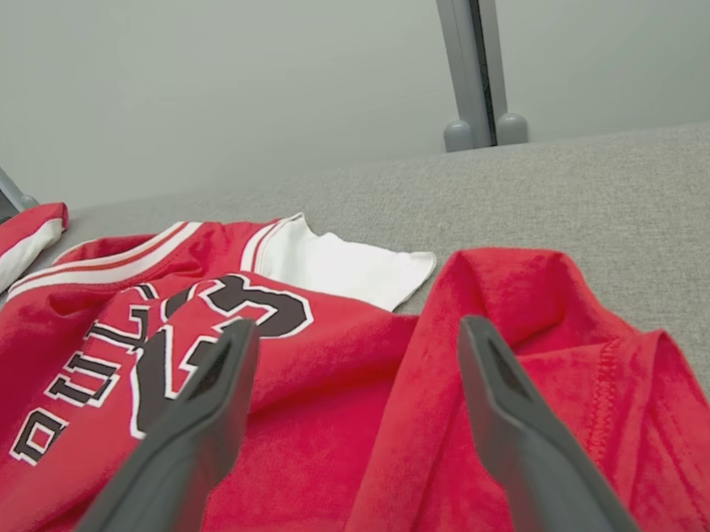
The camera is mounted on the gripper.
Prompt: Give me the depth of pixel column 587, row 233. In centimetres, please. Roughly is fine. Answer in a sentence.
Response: I'd estimate 24 centimetres.

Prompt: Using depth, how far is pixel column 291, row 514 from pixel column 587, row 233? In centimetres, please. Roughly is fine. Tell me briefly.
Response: Around 19 centimetres, point to point.

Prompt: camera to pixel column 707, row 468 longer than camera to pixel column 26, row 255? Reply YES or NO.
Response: NO.

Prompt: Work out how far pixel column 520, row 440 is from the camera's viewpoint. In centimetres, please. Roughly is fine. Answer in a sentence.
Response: I'd estimate 7 centimetres.

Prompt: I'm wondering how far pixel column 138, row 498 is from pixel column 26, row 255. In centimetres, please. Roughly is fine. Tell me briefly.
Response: Approximately 44 centimetres.

